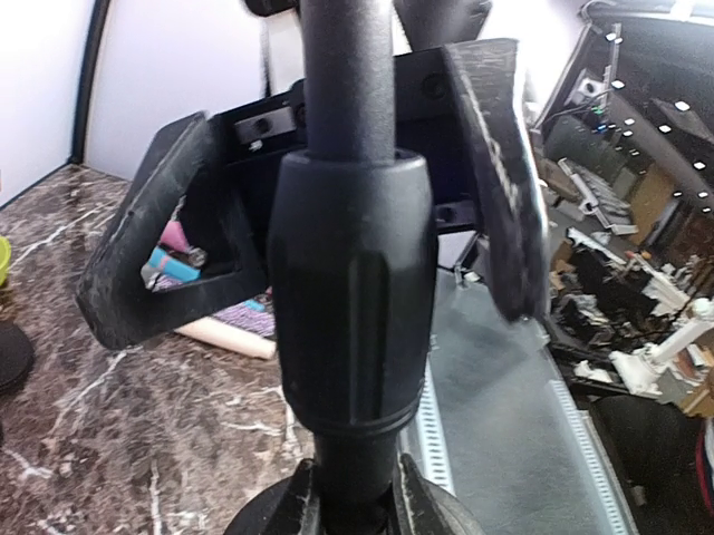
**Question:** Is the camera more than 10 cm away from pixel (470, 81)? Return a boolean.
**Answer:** False

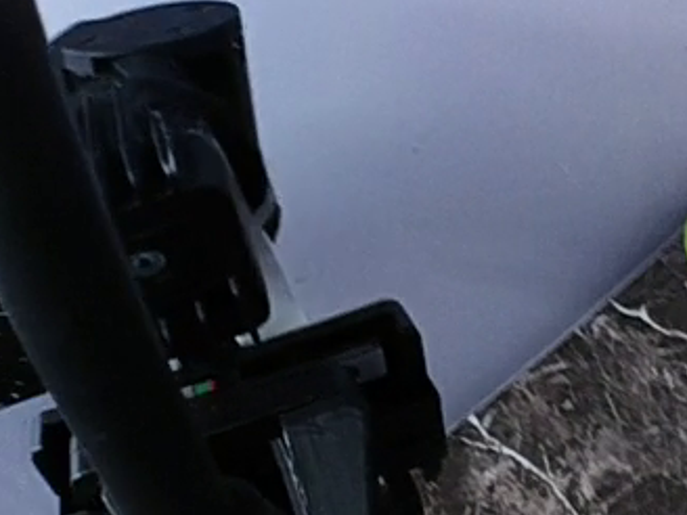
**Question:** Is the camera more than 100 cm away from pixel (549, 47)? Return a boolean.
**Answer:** False

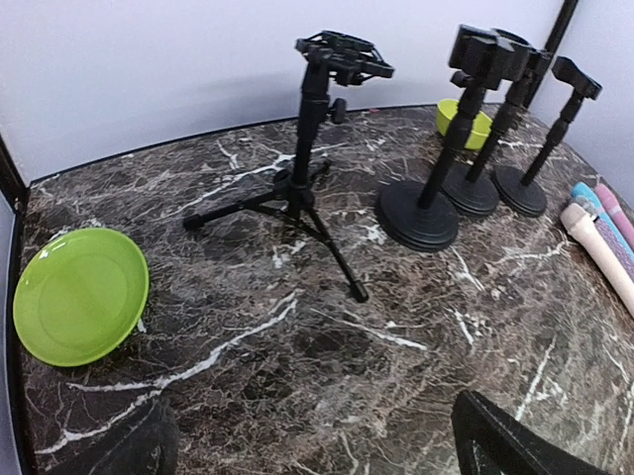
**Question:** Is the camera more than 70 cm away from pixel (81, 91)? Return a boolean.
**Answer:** False

